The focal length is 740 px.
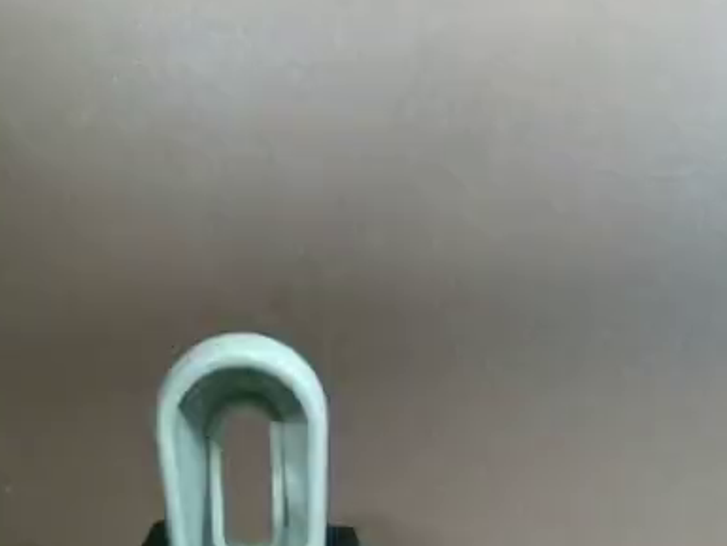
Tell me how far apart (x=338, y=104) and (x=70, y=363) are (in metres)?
0.131

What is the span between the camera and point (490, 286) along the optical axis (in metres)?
0.257

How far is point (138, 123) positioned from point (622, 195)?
173 mm

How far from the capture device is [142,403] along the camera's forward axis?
241mm

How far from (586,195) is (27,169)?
0.650 feet

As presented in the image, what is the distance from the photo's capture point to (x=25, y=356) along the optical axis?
24.2 centimetres

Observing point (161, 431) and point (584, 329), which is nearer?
point (161, 431)

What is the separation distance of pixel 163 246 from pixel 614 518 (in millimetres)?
178

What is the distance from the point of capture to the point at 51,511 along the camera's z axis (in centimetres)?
23.2

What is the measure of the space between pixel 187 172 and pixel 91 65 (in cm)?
5.5

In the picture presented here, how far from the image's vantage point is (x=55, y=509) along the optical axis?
23.2 cm

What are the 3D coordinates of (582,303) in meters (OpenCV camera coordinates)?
(0.074, 0.011, 0.258)

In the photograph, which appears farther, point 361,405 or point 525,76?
point 525,76

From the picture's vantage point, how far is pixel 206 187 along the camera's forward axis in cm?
25.8

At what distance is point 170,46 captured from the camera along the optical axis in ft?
0.879

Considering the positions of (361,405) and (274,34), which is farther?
(274,34)

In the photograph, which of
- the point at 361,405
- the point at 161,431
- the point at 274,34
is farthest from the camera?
the point at 274,34

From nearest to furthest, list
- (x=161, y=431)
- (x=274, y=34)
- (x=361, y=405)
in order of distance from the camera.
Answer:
1. (x=161, y=431)
2. (x=361, y=405)
3. (x=274, y=34)

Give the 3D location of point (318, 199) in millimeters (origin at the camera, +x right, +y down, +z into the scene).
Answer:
(-16, -26, 260)

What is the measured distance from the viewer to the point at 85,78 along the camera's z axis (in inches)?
10.37

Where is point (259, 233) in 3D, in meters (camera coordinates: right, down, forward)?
(-0.037, -0.014, 0.256)

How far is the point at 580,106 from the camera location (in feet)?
0.894

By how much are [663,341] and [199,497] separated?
0.597 ft
